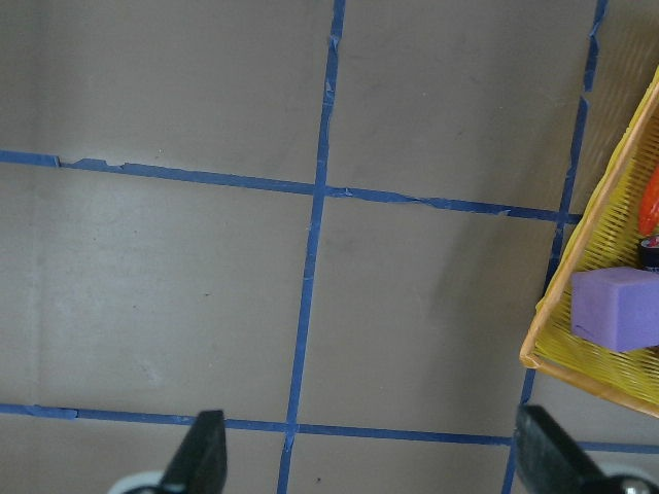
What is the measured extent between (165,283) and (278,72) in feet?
0.717

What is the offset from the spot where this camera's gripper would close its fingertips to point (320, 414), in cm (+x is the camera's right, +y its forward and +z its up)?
(-2.6, 31.8, -11.1)

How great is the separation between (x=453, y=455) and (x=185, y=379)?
285mm

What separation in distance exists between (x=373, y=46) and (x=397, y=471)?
0.420 meters

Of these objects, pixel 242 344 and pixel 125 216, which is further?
pixel 242 344

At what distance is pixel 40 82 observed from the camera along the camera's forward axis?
15.99 inches

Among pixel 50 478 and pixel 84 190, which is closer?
pixel 84 190

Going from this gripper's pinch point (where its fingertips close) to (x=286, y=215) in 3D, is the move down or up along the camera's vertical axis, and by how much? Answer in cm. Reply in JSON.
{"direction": "up", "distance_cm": 8.6}

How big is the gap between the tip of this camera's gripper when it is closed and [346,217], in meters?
0.299

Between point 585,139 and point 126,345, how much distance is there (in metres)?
0.477

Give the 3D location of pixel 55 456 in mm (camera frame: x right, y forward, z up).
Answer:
(-275, 464, -209)

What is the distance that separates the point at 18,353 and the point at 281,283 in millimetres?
255

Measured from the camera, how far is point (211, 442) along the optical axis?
0.128 meters

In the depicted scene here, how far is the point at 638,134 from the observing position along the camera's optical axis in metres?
0.403

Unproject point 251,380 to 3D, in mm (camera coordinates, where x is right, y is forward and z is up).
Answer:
(-82, 466, -134)

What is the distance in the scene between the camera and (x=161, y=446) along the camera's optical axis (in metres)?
0.470

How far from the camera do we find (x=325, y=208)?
44.3 cm

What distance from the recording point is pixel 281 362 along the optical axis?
1.526 feet

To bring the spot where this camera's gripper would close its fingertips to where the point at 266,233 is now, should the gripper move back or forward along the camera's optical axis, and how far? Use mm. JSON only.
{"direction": "forward", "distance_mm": 283}

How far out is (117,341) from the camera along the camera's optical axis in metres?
0.449

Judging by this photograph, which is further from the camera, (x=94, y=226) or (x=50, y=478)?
(x=50, y=478)

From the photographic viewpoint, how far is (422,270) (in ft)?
1.511

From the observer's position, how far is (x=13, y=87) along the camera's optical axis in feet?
1.329

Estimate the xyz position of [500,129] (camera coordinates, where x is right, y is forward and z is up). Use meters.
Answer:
(0.154, 0.443, 0.107)

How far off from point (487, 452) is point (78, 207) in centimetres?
47.0
